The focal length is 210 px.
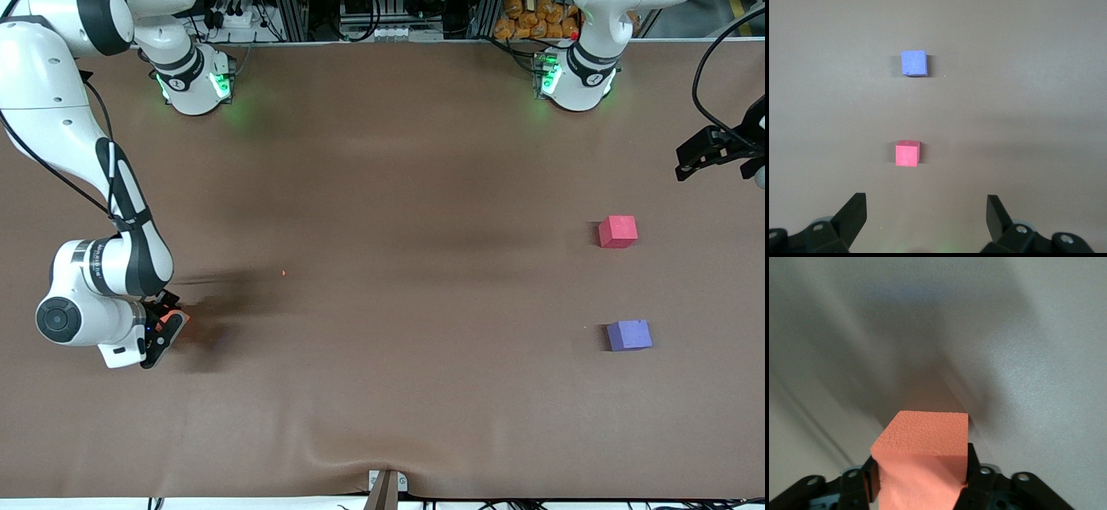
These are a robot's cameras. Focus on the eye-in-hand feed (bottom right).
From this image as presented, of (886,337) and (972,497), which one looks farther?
(886,337)

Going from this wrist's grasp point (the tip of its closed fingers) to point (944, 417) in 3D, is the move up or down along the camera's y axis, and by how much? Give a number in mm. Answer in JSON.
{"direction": "up", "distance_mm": 33}

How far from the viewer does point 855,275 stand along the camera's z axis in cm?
15.6

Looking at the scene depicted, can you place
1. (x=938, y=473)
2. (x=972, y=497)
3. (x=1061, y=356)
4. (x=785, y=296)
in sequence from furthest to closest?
1. (x=785, y=296)
2. (x=1061, y=356)
3. (x=938, y=473)
4. (x=972, y=497)

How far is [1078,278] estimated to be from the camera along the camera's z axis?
0.433ft

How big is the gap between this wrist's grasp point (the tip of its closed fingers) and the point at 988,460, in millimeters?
55

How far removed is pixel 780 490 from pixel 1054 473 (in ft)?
0.94

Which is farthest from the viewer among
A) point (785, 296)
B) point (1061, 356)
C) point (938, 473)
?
point (785, 296)

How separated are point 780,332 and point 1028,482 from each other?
226 millimetres

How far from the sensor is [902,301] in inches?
6.12

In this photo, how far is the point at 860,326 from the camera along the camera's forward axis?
166mm

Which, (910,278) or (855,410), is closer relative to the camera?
(910,278)

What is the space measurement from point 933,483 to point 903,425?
4.7 cm

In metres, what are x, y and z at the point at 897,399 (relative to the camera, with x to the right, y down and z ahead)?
(-0.036, 0.014, 0.177)

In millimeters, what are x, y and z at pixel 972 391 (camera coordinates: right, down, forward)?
(27, 6, 163)

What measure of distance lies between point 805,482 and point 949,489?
0.08m

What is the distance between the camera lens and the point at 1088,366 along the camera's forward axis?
0.14 m

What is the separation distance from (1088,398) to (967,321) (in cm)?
10.5

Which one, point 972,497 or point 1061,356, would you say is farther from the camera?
point 1061,356

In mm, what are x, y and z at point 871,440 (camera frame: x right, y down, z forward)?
(-64, 53, 192)

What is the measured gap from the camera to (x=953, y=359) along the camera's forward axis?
0.16m

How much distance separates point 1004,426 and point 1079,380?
0.212 feet

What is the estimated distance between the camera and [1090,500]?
16.9 cm

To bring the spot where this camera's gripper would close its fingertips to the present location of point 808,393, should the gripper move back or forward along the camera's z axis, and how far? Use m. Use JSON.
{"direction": "forward", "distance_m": 0.028}

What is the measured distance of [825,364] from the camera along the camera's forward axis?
0.18 meters

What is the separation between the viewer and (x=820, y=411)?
19.4 centimetres

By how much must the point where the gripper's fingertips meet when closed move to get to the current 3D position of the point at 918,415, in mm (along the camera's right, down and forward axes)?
(-6, -34, 4)
